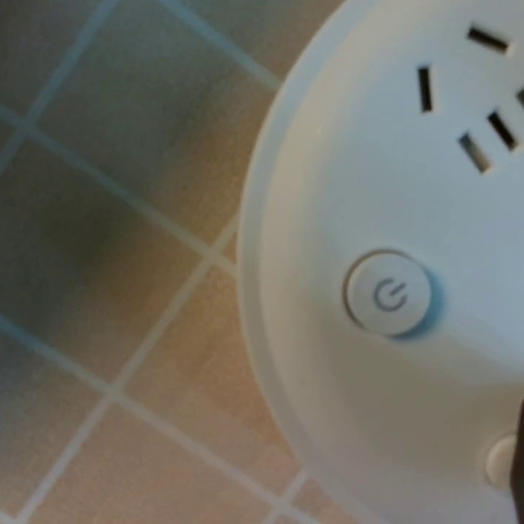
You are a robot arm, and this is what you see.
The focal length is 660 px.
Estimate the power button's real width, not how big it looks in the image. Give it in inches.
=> 0.6 inches
